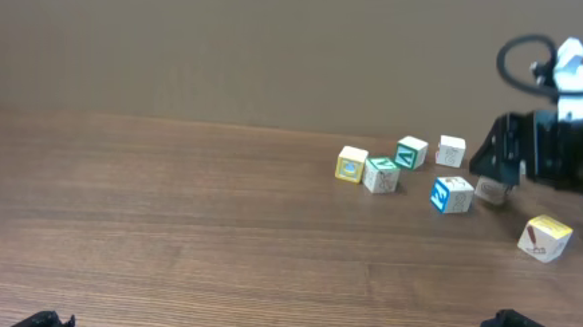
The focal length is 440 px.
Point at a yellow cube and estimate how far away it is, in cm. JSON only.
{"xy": [351, 157], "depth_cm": 51.0}
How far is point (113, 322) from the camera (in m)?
0.309
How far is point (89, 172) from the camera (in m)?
0.490
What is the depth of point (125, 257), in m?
0.369
